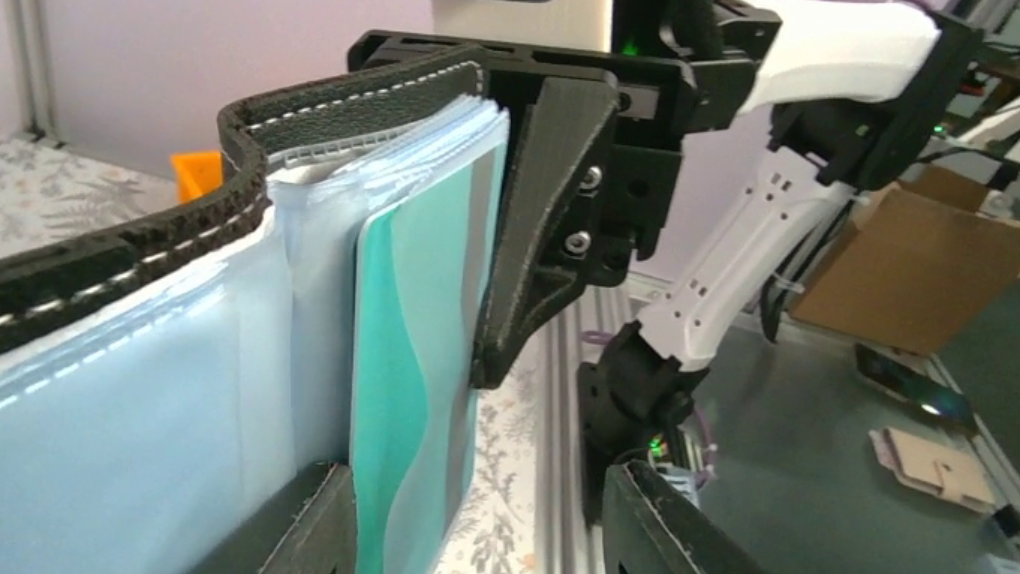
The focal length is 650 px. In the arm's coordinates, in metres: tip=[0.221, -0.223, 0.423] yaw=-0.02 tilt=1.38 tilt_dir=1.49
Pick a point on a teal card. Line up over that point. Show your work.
Teal card: at (412, 400)
Spot straight below the gripper: below the image
Offset right in the image ≈ -0.011 m
Offset up in the image ≈ 0.013 m
Image right, in the arm's axes = (cos(yaw), sin(yaw)) = (cos(-0.02), sin(-0.02)) = (1.000, -0.020)
Image up, in the arm's axes = (-sin(yaw), cos(yaw)) = (0.020, 1.000)
Move = offset right × image right + offset up × image up = -0.011 × (1.000, -0.020) + 0.013 × (0.020, 1.000) = (-0.011, 0.013) m
New position = tip + move = (0.221, -0.223) + (-0.011, 0.013) = (0.210, -0.210) m
Distance to move = √((-0.011)² + 0.013²) = 0.017 m
Already lined up (within 0.02 m)? 0.017 < 0.02, so yes
